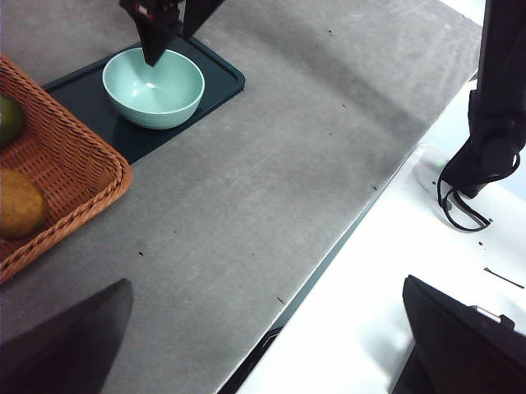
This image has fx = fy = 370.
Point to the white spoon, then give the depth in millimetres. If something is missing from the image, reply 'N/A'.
N/A
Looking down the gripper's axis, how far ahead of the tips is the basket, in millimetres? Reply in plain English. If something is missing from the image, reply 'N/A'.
Around 300 mm to go.
